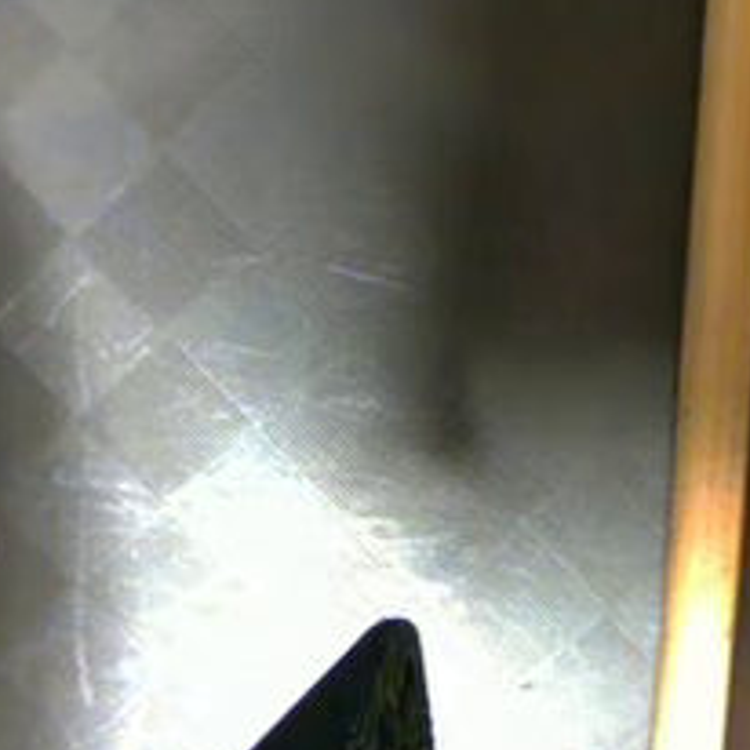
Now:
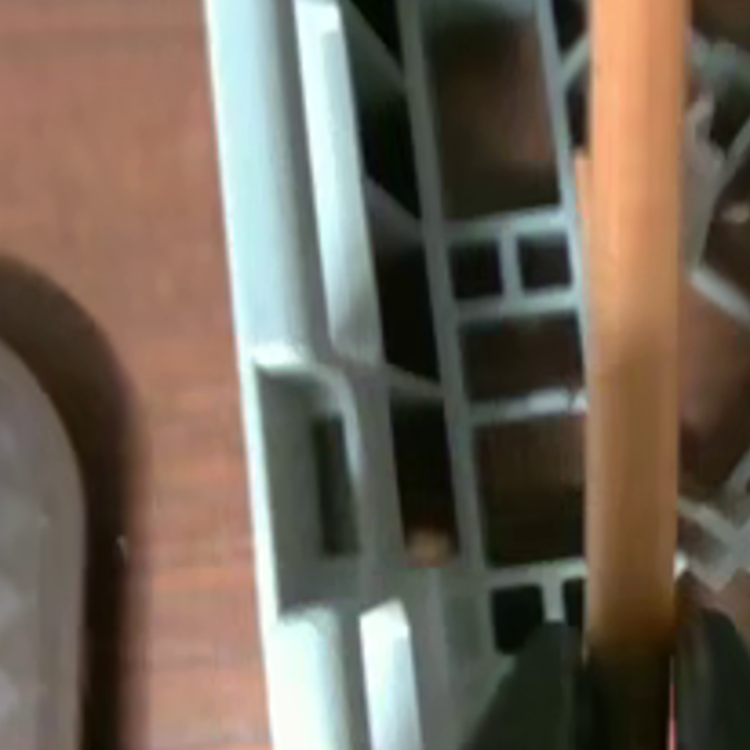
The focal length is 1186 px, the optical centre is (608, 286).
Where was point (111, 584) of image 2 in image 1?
out of view
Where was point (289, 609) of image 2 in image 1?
out of view
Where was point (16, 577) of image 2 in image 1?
out of view
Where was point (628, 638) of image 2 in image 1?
on the gripper
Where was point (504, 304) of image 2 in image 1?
out of view
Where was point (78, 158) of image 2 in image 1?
out of view
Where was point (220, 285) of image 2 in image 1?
out of view
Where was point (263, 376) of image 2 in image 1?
out of view
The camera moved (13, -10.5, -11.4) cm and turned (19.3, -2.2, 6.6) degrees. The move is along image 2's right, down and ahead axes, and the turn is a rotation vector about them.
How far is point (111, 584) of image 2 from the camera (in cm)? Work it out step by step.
In image 1: out of view, so can't triangulate
Estimated depth ≈ 23.9 cm
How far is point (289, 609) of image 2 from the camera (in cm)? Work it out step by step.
In image 1: out of view, so can't triangulate
Estimated depth ≈ 14.3 cm
